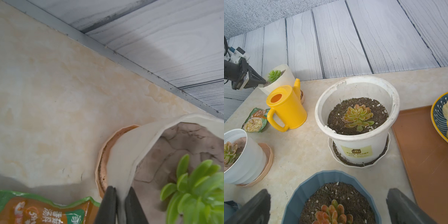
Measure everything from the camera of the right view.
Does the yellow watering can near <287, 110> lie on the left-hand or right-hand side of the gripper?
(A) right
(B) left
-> B
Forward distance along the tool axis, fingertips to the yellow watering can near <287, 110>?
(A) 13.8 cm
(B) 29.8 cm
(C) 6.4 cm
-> B
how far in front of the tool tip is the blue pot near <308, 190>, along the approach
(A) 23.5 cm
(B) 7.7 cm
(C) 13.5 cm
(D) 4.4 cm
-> B
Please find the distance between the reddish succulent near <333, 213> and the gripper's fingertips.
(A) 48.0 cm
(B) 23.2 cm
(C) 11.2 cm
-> C
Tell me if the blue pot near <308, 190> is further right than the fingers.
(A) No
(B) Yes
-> A
